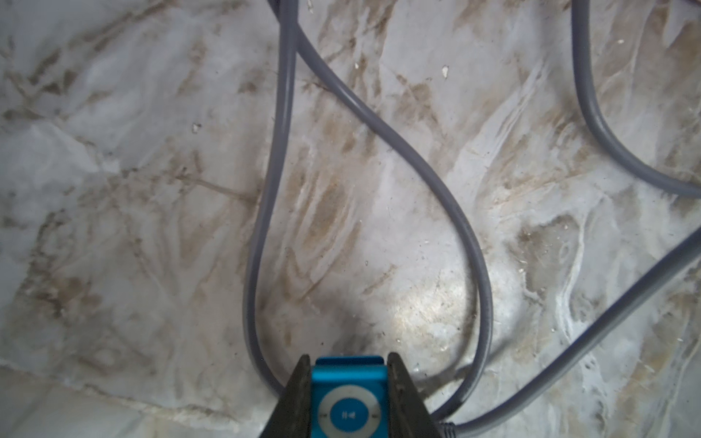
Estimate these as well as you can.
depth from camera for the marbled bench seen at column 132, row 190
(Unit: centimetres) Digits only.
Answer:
10
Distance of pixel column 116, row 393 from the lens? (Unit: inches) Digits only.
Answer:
4
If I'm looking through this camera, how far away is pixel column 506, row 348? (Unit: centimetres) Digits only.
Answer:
11
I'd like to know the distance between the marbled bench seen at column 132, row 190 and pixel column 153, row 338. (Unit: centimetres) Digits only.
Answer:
6
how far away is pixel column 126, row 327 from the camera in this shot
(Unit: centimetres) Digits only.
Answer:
10
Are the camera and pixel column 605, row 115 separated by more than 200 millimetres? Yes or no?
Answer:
No.
